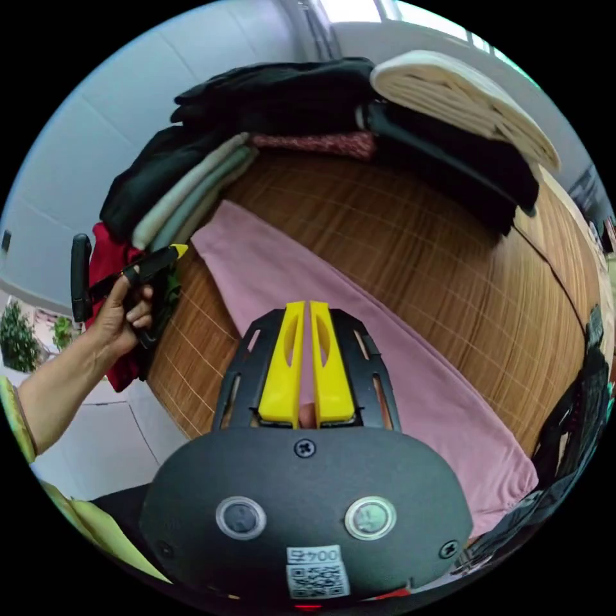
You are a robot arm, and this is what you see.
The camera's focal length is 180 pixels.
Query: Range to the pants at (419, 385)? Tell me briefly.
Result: Approximately 0.210 m.
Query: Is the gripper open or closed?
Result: Nearly closed
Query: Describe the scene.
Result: A pink piece of fabric lies stretched out on a brown slatted surface, with folded dark, white, grey and red fabric items around the edges. A black gripper with yellow fingertips is in front, and a hand on the left holds another black device with a yellow tip. Green plants are visible at the far left.
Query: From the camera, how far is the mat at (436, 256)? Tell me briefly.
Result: 0.245 m from the camera.
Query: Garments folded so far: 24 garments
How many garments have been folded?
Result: 24 garments
